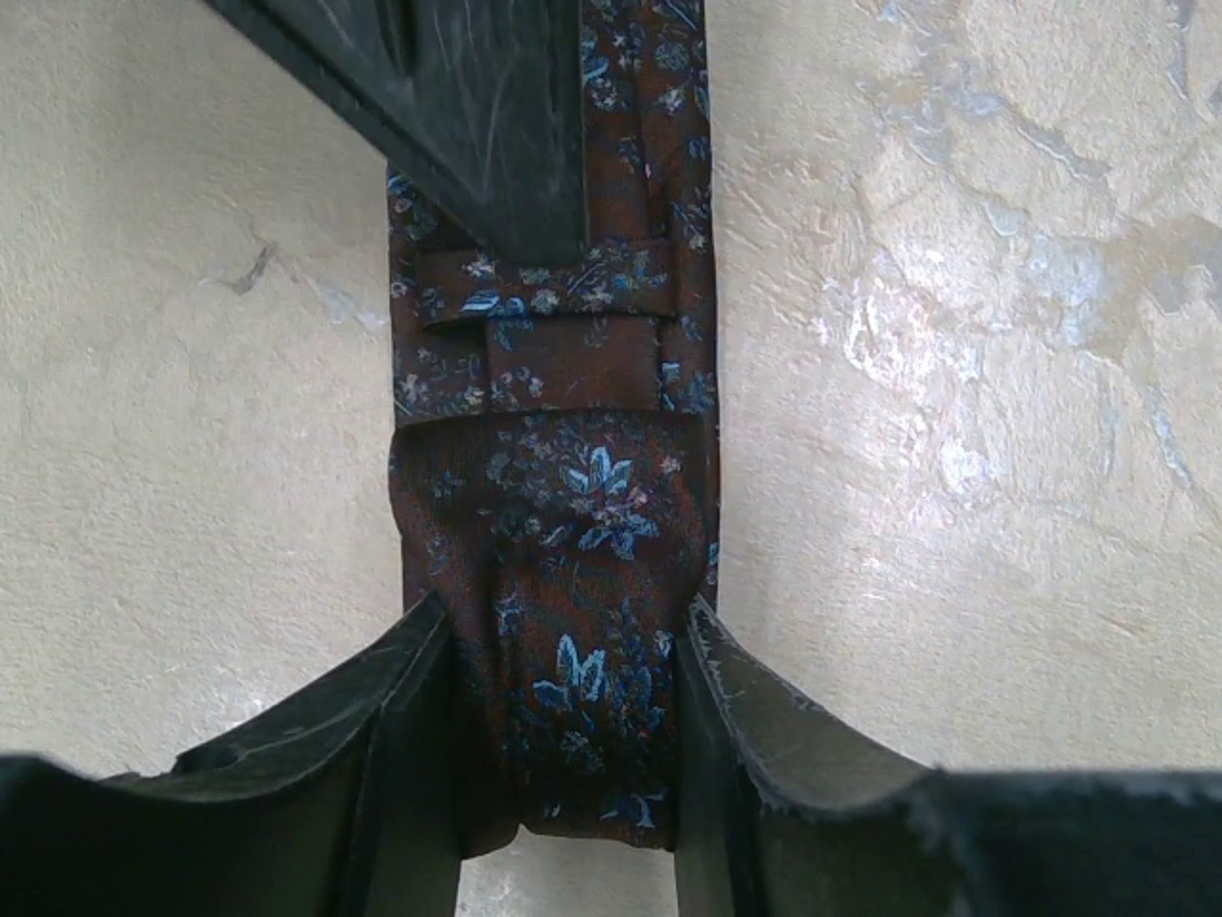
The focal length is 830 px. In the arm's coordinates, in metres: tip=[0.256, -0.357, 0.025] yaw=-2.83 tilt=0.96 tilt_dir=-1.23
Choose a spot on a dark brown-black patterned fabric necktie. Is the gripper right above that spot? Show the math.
Dark brown-black patterned fabric necktie: at (554, 362)
Going straight down, the gripper lands at: (573, 597)
Offset right in the picture ≈ -0.004 m
Offset up in the picture ≈ 0.043 m
Picture right, in the arm's axes = (cos(yaw), sin(yaw)) = (cos(-2.83), sin(-2.83)) = (-0.952, -0.307)
Picture up, in the arm's axes = (-sin(yaw), cos(yaw)) = (0.307, -0.952)
Move = offset right × picture right + offset up × picture up = -0.004 × (-0.952, -0.307) + 0.043 × (0.307, -0.952) = (0.017, -0.040) m
Goal = tip + move = (0.256, -0.357) + (0.017, -0.040) = (0.273, -0.397) m
Length of the move = √(0.017² + (-0.040)²) = 0.043 m
Lined up (within 0.02 m)? 0.043 ≥ 0.02, so no
